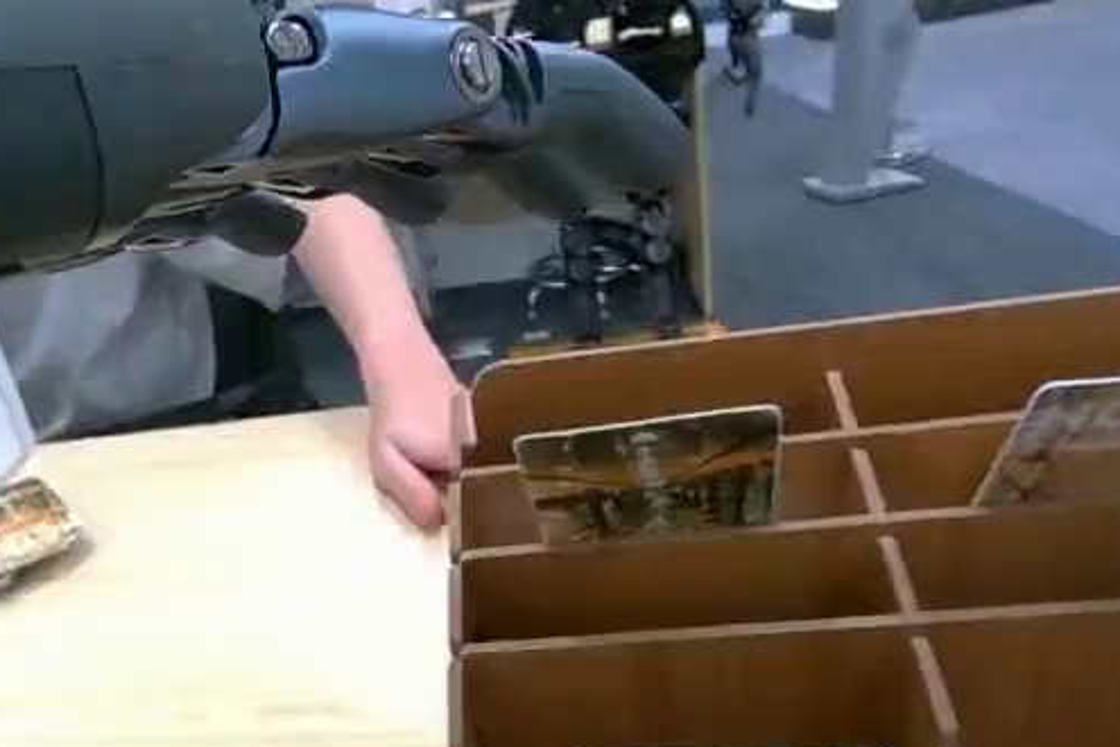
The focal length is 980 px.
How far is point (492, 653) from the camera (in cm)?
21.9
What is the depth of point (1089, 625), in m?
0.200
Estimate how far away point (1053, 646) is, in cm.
20.3
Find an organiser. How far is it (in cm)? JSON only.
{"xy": [1087, 657], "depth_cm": 20.4}
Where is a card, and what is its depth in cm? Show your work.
Pixel: (675, 474)
Edges: (527, 487), (777, 463)
Apparent size = sqrt((777 - 527)^2 + (487 - 463)^2) = 251 px
True size ≈ 5.3 cm
Depth = focal length * true size / apparent size = 980 * 5.3 / 251 = 20.7 cm
